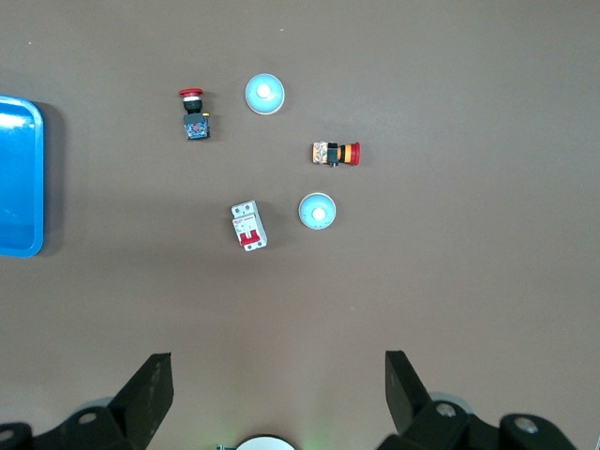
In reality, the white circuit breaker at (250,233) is 4.3cm wide.
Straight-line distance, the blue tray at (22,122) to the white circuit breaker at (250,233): 42.8cm.
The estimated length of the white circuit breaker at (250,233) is 7.7cm.
